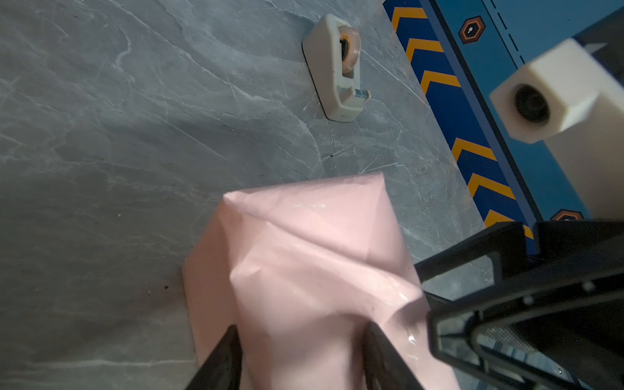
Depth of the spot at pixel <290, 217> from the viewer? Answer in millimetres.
89 mm, roughly.
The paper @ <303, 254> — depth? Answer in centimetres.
About 8.6 cm from the camera.
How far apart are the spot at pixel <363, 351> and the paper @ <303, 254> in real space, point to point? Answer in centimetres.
roughly 3.8 cm
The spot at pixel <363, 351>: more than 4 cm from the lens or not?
yes
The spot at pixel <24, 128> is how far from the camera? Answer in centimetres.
14.9 cm, roughly.
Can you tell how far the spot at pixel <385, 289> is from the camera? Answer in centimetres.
About 9.5 cm.
